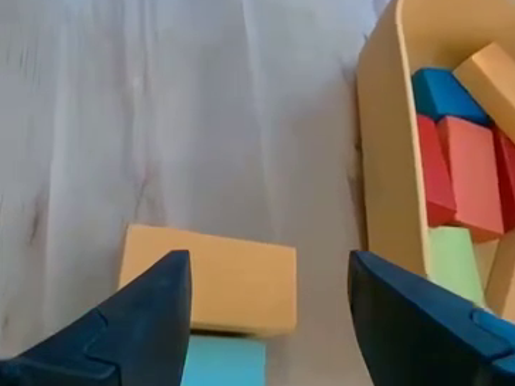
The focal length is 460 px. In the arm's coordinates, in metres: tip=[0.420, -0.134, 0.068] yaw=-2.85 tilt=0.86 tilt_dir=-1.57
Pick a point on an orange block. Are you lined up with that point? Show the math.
Orange block: at (210, 281)
Spot straight below the gripper: (218, 308)
Gap right in the picture ~ -0.003 m
Gap up in the picture ~ 0.008 m
Picture right, in the arm's axes = (cos(yaw), sin(yaw)) = (cos(-2.85), sin(-2.85)) = (-0.958, -0.287)
Picture up, in the arm's axes = (-sin(yaw), cos(yaw)) = (0.287, -0.958)
Move = gap right * picture right + gap up * picture up = -0.003 * (-0.958, -0.287) + 0.008 * (0.287, -0.958) = (0.005, -0.007) m
New position = tip + move = (0.420, -0.134) + (0.005, -0.007) = (0.425, -0.141) m
Distance to move = sqrt(0.005**2 + (-0.007)**2) = 0.009 m
Lined up (within 0.02 m)? 0.009 < 0.02, so yes
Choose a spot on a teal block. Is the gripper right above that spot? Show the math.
Teal block: at (220, 381)
Spot straight below the gripper: (218, 308)
Gap right in the picture ~ 0.005 m
Gap up in the picture ~ -0.020 m
Picture right, in the arm's axes = (cos(yaw), sin(yaw)) = (cos(-2.85), sin(-2.85)) = (-0.958, -0.287)
Picture up, in the arm's axes = (-sin(yaw), cos(yaw)) = (0.287, -0.958)
Move = gap right * picture right + gap up * picture up = 0.005 * (-0.958, -0.287) + (-0.020) * (0.287, -0.958) = (-0.011, 0.018) m
New position = tip + move = (0.420, -0.134) + (-0.011, 0.018) = (0.409, -0.116) m
Distance to move = sqrt((-0.011)**2 + 0.018**2) = 0.021 m
Lined up (within 0.02 m)? 0.021 >= 0.02, so no
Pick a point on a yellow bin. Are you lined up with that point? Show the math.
Yellow bin: at (393, 146)
Spot straight below the gripper: (218, 308)
Gap right in the picture ~ 0.072 m
Gap up in the picture ~ 0.069 m
Picture right, in the arm's axes = (cos(yaw), sin(yaw)) = (cos(-2.85), sin(-2.85)) = (-0.958, -0.287)
Picture up, in the arm's axes = (-sin(yaw), cos(yaw)) = (0.287, -0.958)
Move = gap right * picture right + gap up * picture up = 0.072 * (-0.958, -0.287) + 0.069 * (0.287, -0.958) = (-0.049, -0.087) m
New position = tip + move = (0.420, -0.134) + (-0.049, -0.087) = (0.371, -0.221) m
Distance to move = sqrt((-0.049)**2 + (-0.087)**2) = 0.100 m
Lined up (within 0.02 m)? 0.100 >= 0.02, so no
